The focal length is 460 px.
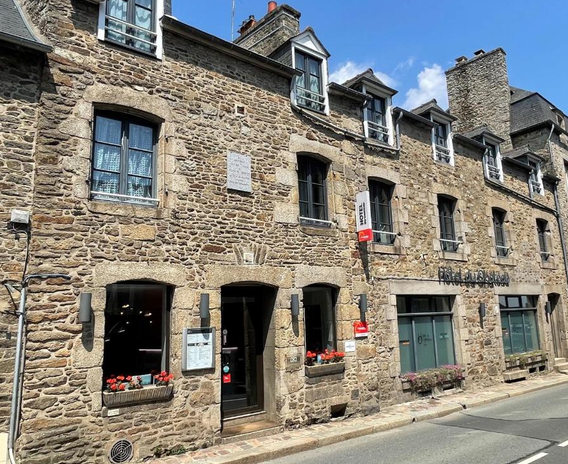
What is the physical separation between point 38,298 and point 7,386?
1.07 metres

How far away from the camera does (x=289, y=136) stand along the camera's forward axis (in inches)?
347

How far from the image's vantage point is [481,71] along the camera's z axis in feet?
57.1

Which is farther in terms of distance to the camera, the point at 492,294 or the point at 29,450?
the point at 492,294

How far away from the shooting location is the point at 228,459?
6.20 metres

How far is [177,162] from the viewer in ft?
23.8

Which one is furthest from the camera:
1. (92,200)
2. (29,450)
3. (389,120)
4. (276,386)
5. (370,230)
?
(389,120)

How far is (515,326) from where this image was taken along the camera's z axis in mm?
13398

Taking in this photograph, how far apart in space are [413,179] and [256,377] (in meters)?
6.10

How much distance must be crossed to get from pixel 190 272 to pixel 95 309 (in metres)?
1.47

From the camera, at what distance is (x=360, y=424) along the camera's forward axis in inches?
321

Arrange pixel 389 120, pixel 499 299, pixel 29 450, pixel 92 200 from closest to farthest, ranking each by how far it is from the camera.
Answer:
pixel 29 450, pixel 92 200, pixel 389 120, pixel 499 299

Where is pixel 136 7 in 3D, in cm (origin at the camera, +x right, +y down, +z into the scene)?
(-236, -360, 737)

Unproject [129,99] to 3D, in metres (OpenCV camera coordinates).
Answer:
(-2.32, -1.99, 6.93)

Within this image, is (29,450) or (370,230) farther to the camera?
(370,230)

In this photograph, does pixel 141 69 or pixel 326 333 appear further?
pixel 326 333

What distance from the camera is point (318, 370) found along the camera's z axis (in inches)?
326

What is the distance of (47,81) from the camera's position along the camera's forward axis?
6.32 metres

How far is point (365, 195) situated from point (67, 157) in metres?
5.54

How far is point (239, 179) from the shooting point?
25.9 feet

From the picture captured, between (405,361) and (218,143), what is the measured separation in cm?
625

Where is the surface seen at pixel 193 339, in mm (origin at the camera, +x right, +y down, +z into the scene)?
(-1361, 1609, 6920)

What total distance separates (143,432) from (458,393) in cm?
754
